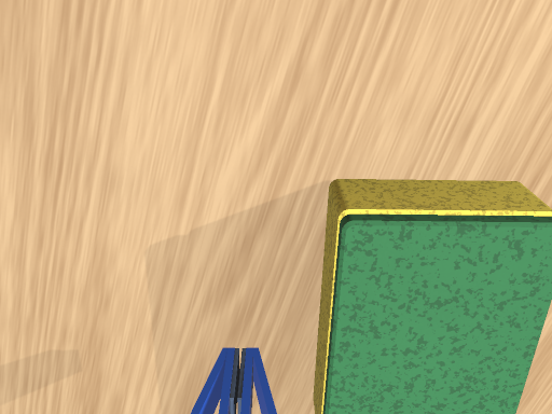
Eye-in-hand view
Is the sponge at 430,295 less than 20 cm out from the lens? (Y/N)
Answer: Y
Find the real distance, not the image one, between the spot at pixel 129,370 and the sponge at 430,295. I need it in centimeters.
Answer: ~12 cm
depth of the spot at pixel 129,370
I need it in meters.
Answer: It's roughly 0.20 m from the lens.
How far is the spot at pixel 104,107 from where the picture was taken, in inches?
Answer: Roughly 6 in.
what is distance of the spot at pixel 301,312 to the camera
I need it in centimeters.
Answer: Depth: 19 cm.
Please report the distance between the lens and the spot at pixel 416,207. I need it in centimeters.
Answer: Around 14 cm.
